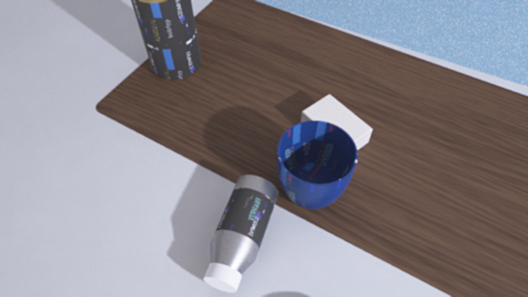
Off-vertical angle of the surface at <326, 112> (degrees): 90
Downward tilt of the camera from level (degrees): 54
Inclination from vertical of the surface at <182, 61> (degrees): 0
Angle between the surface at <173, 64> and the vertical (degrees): 0
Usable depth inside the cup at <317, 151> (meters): 0.06
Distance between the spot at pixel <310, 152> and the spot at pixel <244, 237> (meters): 0.13
